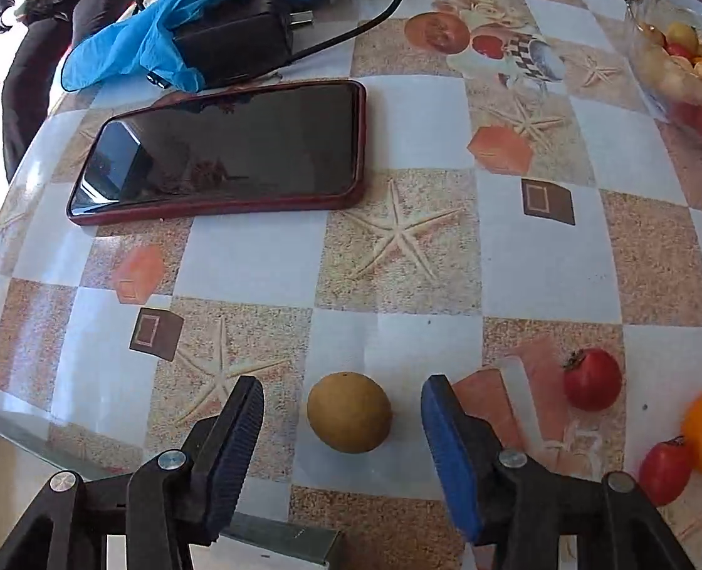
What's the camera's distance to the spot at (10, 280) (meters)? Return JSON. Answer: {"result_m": 0.161}
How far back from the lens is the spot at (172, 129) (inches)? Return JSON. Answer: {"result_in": 6.9}
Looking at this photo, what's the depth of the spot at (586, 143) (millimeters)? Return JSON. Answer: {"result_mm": 159}
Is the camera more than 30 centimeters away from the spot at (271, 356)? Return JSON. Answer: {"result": false}
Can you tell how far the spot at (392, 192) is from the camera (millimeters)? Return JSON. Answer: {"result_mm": 157}
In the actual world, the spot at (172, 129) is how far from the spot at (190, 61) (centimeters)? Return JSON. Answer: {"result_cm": 4.3}
